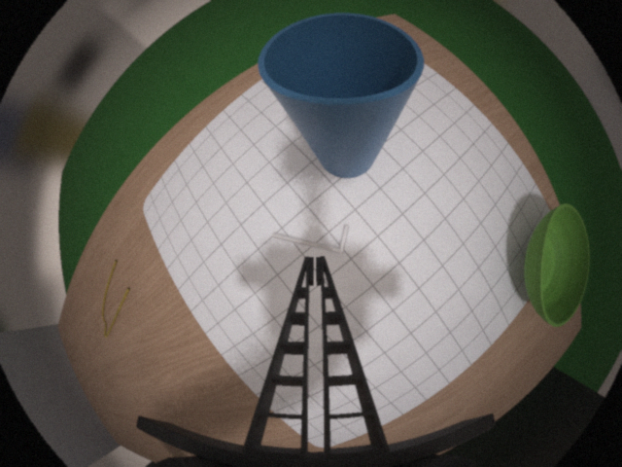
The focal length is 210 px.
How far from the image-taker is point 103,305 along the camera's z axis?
0.750 feet

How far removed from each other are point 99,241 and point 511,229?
23.40 inches

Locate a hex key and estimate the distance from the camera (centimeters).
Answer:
[317,244], 16.8 centimeters

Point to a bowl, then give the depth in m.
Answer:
(536, 265), 0.097 m

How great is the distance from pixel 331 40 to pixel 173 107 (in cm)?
202.7

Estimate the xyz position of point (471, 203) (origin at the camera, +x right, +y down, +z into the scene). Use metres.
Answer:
(0.146, -0.027, 0.150)

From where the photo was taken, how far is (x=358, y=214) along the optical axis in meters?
0.168

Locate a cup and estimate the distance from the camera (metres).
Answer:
(342, 72), 0.109 metres

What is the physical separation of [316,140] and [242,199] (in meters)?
0.109

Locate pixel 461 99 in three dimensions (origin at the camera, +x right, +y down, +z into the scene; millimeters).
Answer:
(166, -147, 155)

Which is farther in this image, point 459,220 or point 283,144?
point 283,144

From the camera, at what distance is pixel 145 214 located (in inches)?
8.43

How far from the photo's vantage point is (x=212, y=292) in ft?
0.613

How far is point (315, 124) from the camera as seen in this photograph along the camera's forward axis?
3.20 inches

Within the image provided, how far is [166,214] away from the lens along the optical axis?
20.6cm

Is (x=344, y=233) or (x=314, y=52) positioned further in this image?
(x=344, y=233)

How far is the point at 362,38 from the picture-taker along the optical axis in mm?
78

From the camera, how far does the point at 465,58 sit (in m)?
0.925

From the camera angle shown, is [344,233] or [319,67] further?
[344,233]

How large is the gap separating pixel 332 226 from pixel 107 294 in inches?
15.54
